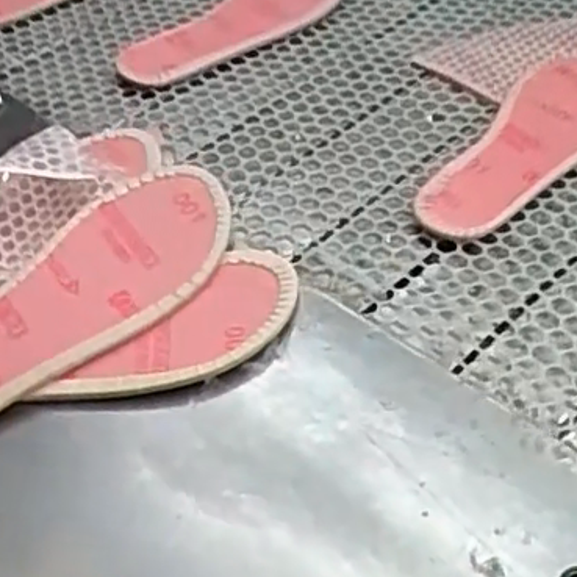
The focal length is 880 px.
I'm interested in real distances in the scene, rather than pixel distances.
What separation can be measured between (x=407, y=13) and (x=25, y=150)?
372mm

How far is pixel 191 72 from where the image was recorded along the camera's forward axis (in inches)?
27.56

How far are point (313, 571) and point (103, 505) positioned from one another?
0.351 feet

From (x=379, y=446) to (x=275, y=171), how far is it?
0.835 feet

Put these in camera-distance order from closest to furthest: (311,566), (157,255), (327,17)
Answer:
(311,566)
(157,255)
(327,17)

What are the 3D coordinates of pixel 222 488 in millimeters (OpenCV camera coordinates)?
(-32, 98, 424)

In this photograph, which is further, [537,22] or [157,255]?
[537,22]

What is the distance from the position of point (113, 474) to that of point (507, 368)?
0.223 m

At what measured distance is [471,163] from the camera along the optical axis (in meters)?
0.606

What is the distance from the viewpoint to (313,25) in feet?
2.455

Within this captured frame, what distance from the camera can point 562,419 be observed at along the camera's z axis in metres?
0.474

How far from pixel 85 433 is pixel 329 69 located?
14.91 inches

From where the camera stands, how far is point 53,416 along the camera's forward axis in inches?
17.91

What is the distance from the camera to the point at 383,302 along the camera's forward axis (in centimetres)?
53.2

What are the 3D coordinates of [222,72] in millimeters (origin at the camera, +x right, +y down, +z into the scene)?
(-52, -170, 706)

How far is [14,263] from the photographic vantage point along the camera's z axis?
0.515 m

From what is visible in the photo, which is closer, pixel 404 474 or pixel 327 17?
pixel 404 474

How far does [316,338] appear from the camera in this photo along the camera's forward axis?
0.486m

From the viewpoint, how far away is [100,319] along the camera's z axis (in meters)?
0.482

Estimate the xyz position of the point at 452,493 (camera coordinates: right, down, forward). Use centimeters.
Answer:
(7.8, 9.8, 41.8)

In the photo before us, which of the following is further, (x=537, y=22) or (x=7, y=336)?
(x=537, y=22)

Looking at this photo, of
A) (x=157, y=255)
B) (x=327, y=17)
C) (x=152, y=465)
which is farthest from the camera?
(x=327, y=17)

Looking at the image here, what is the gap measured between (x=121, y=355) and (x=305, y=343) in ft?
0.331
